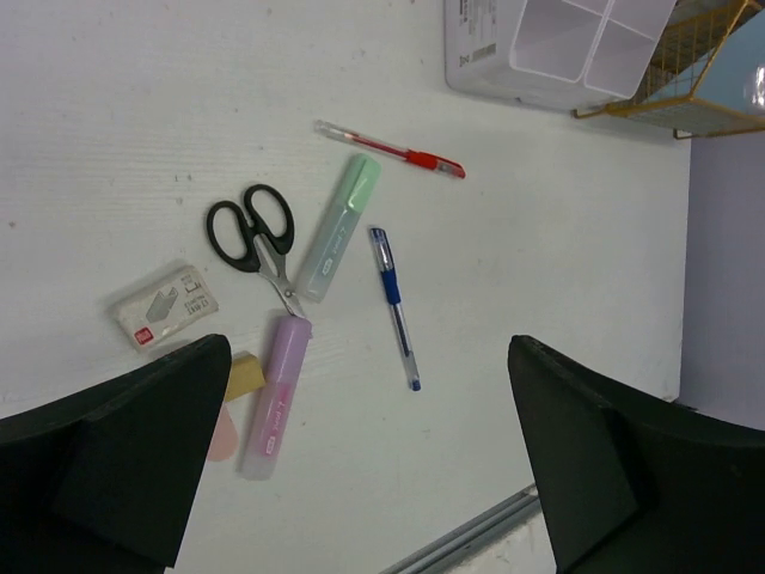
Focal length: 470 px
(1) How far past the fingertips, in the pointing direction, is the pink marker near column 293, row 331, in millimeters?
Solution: That'd be 102 mm.
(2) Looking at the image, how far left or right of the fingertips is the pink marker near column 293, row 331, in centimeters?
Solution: 5.8 cm left, roughly.
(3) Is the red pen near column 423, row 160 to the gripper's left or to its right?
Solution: Right, judging by the image.
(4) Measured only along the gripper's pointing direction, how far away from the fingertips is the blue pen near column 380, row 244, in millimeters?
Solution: It's 184 mm.
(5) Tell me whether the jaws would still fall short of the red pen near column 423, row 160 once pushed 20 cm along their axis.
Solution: Yep
